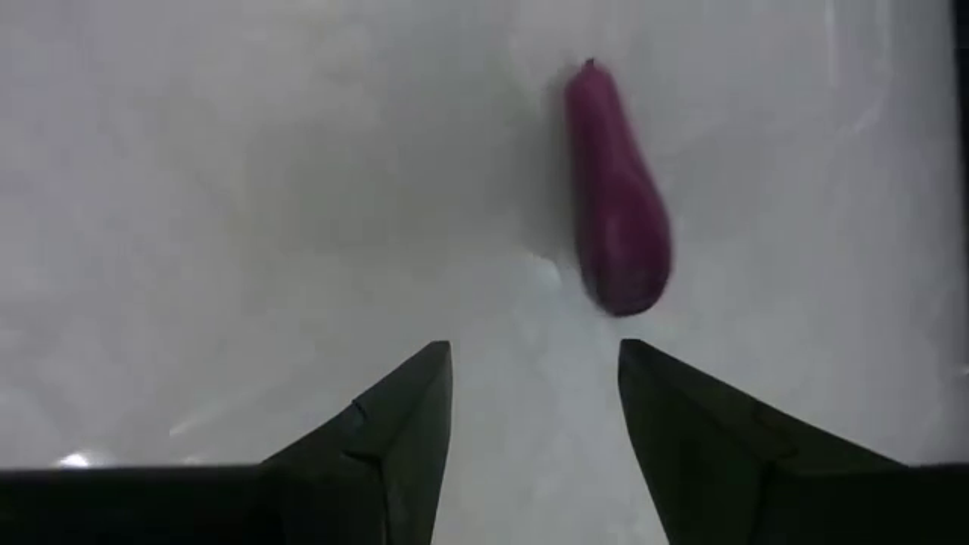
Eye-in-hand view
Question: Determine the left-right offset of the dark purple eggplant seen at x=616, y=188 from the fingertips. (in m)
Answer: 0.02 metres to the right, roughly.

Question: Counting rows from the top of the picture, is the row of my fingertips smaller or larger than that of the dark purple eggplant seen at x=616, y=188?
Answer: The row number is larger for the fingertips.

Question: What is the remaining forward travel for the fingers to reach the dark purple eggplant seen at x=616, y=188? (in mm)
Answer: That'd be 25 millimetres.

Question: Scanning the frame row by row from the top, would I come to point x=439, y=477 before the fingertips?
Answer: No.

